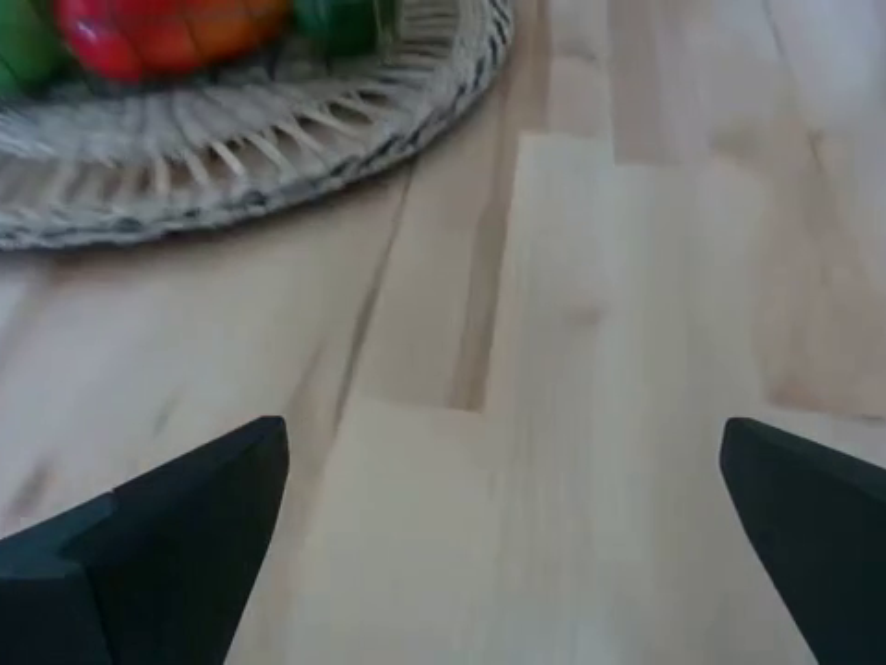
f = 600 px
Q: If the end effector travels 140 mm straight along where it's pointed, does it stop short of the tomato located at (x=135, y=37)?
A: Yes
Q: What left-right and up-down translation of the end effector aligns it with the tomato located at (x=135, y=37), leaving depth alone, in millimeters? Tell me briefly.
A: Correction is 157 mm left and 93 mm up.
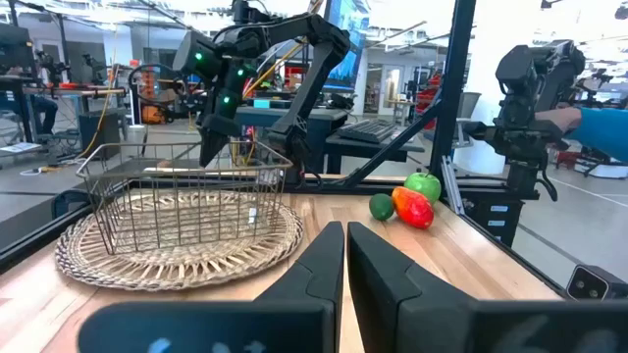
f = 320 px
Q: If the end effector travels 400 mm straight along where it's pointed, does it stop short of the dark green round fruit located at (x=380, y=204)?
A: No
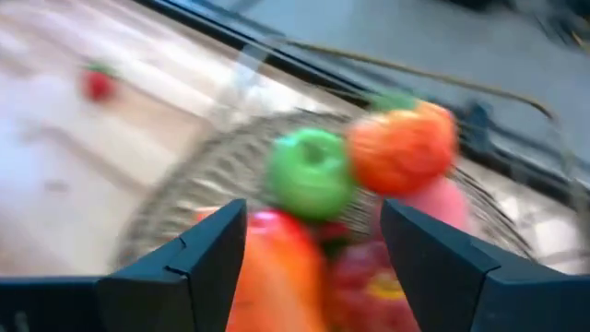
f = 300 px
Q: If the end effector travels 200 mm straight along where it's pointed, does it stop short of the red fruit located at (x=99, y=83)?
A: Yes
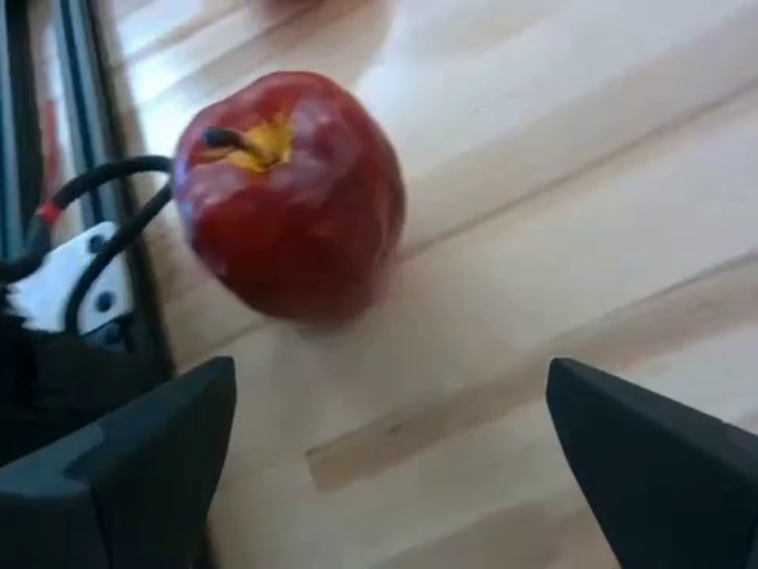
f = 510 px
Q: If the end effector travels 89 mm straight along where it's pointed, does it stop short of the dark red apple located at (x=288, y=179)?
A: No
